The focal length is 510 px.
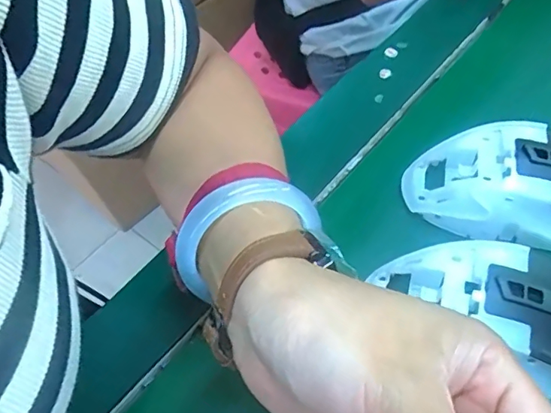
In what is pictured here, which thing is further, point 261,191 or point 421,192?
point 421,192

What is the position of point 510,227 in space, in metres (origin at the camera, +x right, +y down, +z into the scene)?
(0.127, 0.011, 0.267)

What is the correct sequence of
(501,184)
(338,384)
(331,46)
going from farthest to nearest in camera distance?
(331,46)
(501,184)
(338,384)

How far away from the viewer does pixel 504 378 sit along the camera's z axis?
0.507 ft

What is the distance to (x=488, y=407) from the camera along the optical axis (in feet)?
0.508

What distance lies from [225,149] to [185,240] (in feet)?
0.227

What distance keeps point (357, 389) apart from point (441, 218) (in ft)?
0.535

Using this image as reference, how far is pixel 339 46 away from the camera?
63.0cm

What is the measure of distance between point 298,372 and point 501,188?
0.169 meters

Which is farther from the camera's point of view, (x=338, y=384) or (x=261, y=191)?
(x=261, y=191)

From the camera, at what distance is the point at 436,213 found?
0.928 ft

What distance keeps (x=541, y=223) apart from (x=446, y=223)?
0.163 ft

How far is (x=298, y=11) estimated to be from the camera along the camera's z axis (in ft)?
2.187

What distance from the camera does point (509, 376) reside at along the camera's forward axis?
0.508 ft

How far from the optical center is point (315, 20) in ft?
2.141

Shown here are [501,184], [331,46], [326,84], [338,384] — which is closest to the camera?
[338,384]

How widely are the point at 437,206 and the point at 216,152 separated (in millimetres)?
127

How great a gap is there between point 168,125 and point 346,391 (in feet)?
0.623

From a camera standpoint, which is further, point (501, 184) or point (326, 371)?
point (501, 184)

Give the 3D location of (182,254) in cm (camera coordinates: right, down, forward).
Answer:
(-4.1, 2.2, 22.9)

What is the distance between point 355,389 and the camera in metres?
0.144

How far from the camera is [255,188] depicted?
0.225 m

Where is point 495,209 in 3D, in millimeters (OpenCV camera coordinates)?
(118, 1, 265)
